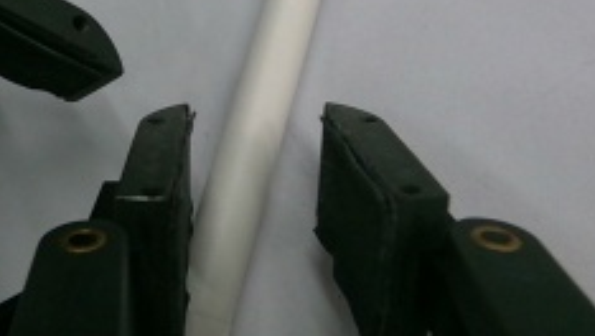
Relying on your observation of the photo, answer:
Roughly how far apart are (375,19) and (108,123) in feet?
0.226

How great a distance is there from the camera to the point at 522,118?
0.409ft

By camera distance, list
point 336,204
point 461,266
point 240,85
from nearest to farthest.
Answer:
point 461,266, point 336,204, point 240,85

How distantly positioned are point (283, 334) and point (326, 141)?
41mm

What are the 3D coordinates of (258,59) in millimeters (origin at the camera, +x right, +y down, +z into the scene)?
(-9, -24, 120)

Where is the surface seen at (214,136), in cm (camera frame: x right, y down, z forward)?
(-1.9, -0.7, 12.4)

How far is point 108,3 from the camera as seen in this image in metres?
0.138

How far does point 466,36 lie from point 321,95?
36mm

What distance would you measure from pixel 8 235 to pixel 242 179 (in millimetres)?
55

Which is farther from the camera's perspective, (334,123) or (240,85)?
(240,85)

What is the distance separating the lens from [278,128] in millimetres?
117

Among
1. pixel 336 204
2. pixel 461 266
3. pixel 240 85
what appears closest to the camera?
pixel 461 266

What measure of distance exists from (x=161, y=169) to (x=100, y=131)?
0.058m

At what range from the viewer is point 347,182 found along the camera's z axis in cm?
8.4

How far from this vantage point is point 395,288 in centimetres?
7.6

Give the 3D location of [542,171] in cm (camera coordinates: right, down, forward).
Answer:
(4.8, 0.0, 12.0)

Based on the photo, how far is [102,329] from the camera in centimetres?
5.1

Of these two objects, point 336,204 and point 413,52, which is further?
point 413,52

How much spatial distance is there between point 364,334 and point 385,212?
0.069 feet

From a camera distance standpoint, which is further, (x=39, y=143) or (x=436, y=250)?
(x=39, y=143)

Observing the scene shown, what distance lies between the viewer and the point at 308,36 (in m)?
0.127

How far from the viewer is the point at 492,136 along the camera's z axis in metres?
0.123

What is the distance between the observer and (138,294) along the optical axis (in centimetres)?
7.1
